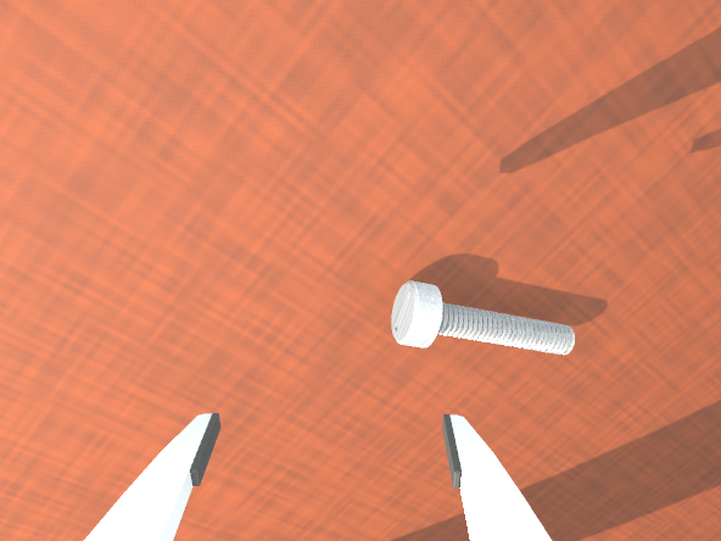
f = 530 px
sensor-to-spot at (460, 22) distance (cm)	20.6
true distance the spot at (151, 208) to the bolt @ (429, 317) (cm)	12.7
dist the spot at (460, 22) to the spot at (107, 38) (cm)	13.1
the bolt @ (429, 317) depth from viewpoint (cm)	23.5
sensor-to-spot at (614, 240) distance (cm)	26.8
depth of the spot at (50, 250) (cm)	22.2
measured depth of the spot at (397, 126) (cm)	22.1
deeper object, the spot at (151, 208) vs the spot at (107, 38)	spot at (151, 208)
